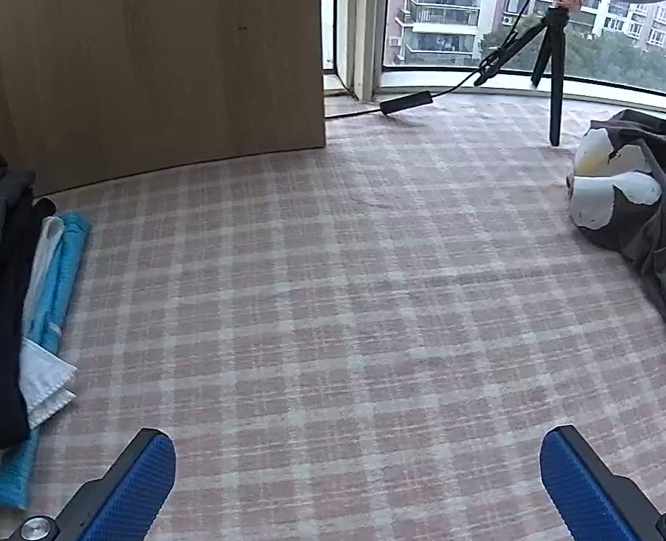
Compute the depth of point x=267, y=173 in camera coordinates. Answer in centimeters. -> Around 47.9 cm
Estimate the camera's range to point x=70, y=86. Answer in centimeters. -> Around 40.1 cm
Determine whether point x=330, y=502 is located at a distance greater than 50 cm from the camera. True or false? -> False
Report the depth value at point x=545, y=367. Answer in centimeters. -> Around 32.2 cm
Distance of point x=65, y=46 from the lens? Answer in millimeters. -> Around 371 mm
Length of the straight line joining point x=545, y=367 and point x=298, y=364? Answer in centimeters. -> Around 19.5 cm
